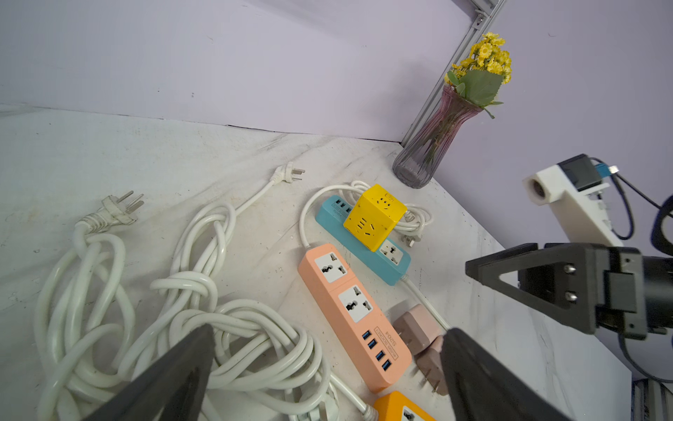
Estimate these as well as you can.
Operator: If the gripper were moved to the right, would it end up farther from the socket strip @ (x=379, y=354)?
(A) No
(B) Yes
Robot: A
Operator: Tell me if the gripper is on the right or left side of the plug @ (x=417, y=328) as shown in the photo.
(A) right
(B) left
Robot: B
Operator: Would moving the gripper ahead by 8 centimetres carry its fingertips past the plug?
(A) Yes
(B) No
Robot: B
